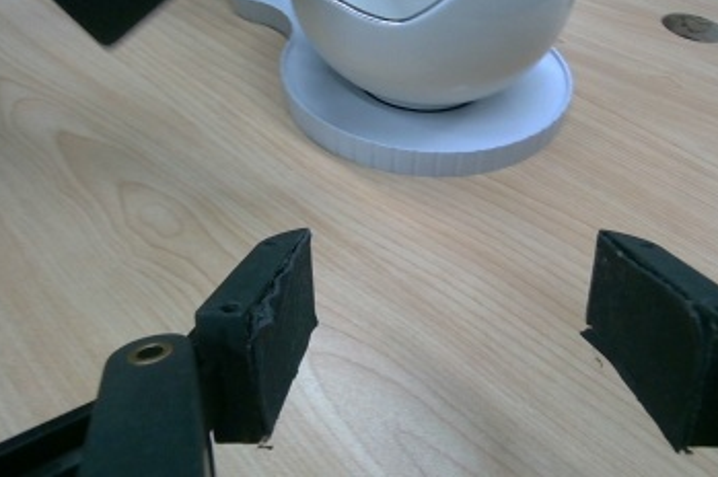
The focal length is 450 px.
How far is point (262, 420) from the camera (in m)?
0.067
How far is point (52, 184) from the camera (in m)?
0.198
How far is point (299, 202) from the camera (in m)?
0.201
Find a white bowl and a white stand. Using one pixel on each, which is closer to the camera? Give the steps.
White bowl: pixel (431, 44), depth ≈ 17.4 cm
White stand: pixel (465, 140), depth ≈ 21.5 cm
Compare the depths: 17.4 < 21.5
Closer: white bowl
